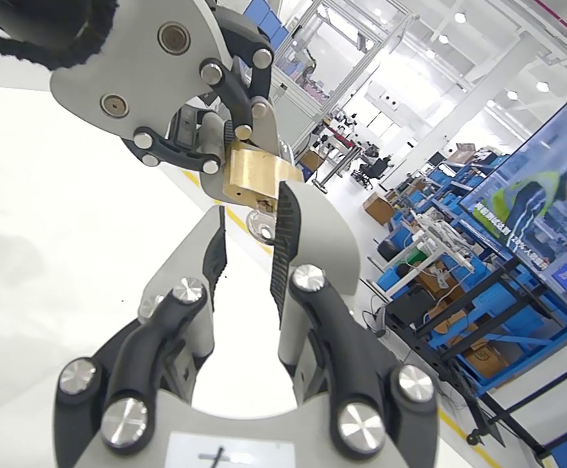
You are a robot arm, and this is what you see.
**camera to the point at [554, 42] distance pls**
4.59 meters

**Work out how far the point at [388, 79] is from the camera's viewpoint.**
6.76 meters

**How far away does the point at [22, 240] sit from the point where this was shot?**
0.25 meters

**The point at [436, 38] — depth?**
6.38 meters

